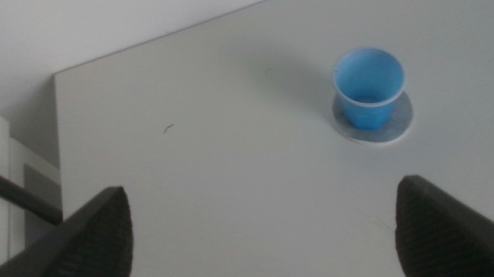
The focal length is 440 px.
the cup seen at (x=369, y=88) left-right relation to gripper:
Right
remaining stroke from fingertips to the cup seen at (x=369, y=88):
36.4 cm
